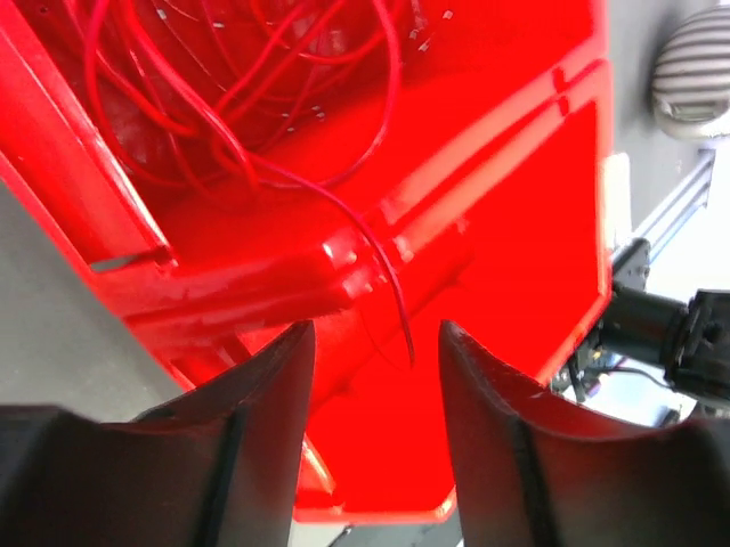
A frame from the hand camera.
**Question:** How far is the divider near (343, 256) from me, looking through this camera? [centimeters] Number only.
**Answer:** 10.0

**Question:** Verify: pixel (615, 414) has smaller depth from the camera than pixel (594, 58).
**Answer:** no

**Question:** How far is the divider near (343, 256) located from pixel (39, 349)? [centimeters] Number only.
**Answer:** 10.5

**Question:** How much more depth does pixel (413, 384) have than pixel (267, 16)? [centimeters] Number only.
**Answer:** 6.1

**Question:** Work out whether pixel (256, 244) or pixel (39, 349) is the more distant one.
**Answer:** pixel (39, 349)

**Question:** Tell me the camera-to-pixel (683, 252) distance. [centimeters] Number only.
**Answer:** 58.9

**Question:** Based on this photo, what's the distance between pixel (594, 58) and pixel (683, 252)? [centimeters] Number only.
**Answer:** 55.2

